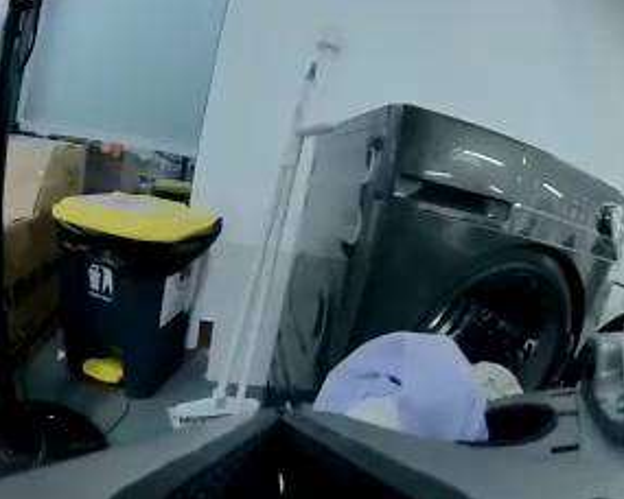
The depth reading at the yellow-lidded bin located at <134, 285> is 77.6 centimetres.
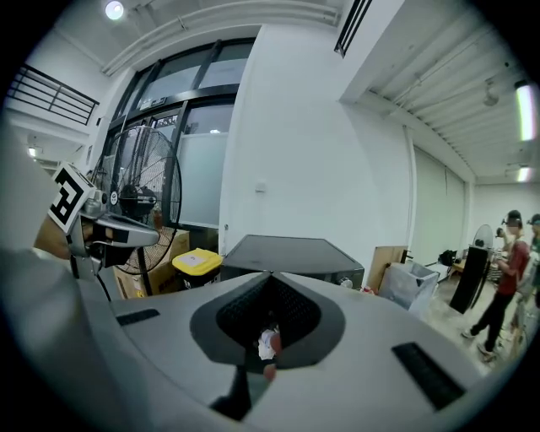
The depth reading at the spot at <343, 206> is 122.4 centimetres.
